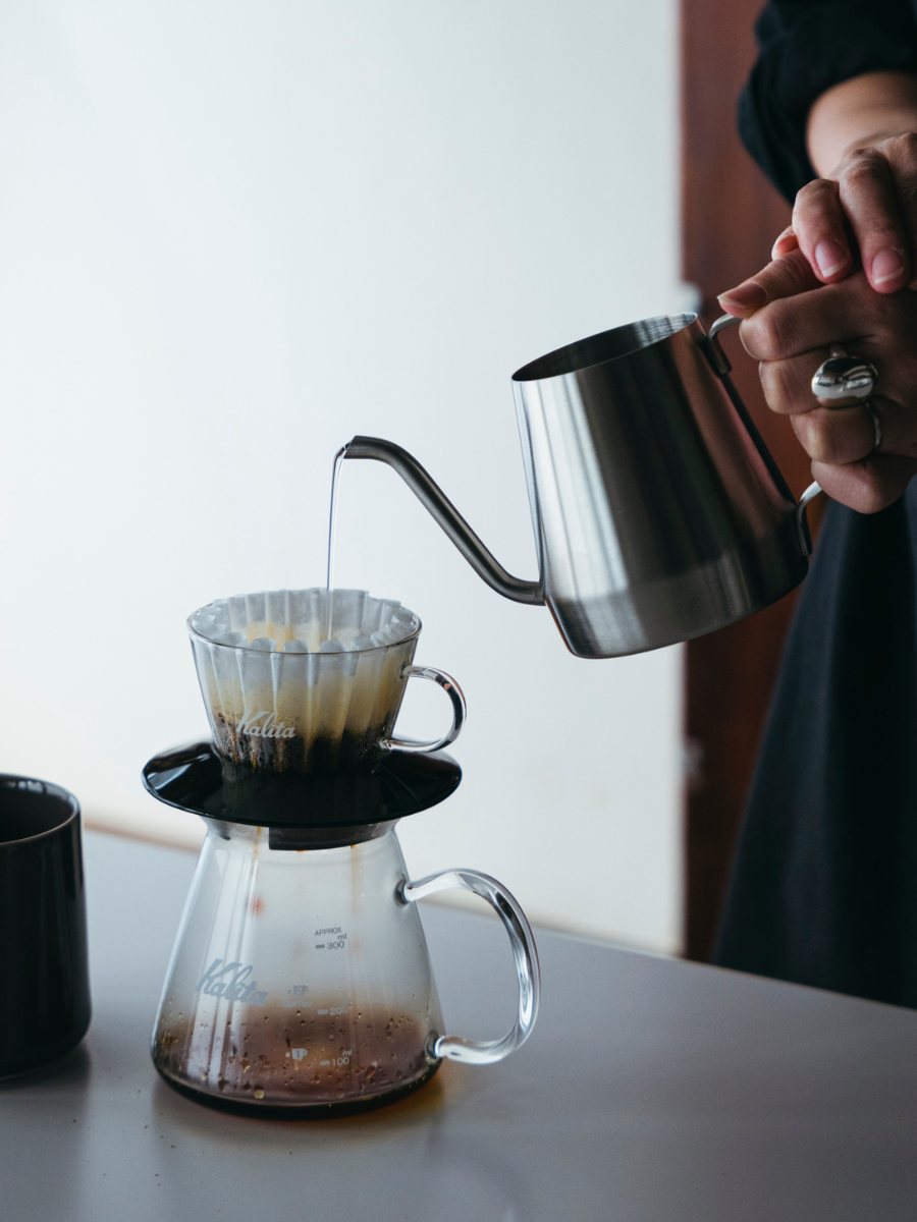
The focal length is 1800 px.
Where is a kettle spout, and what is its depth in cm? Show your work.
Location: (448, 519)
Opposite edges: (359, 436), (534, 605)
Size in pixels = √((534 − 359)² + (605 − 436)²) = 243 px
True size ≈ 10.5 cm
Depth = focal length × true size ÷ size in pixels = 1800 × 10.5 ÷ 243 = 77.8 cm
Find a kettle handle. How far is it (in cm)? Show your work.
Location: (721, 373)
Opposite edges: (714, 322), (809, 554)
Size in pixels = √((809 − 714)² + (554 − 322)²) = 251 px
True size ≈ 10.8 cm
Depth = focal length × true size ÷ size in pixels = 1800 × 10.8 ÷ 251 = 77.5 cm
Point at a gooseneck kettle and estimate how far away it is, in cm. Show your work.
Location: (638, 490)
Opposite edges: (356, 439), (796, 581)
Size in pixels = √((796 − 356)² + (581 − 439)²) = 462 px
True size ≈ 19.5 cm
Depth = focal length × true size ÷ size in pixels = 1800 × 19.5 ÷ 462 = 76.0 cm
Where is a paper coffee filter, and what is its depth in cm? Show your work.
Location: (301, 673)
Opposite edges: (201, 688), (411, 654)
Size in pixels = √((411 − 201)² + (688 − 654)²) = 213 px
True size ≈ 8.6 cm
Depth = focal length × true size ÷ size in pixels = 1800 × 8.6 ÷ 213 = 72.7 cm
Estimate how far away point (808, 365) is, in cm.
77.2
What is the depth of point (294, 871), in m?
0.741
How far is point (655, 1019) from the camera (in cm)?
83.2
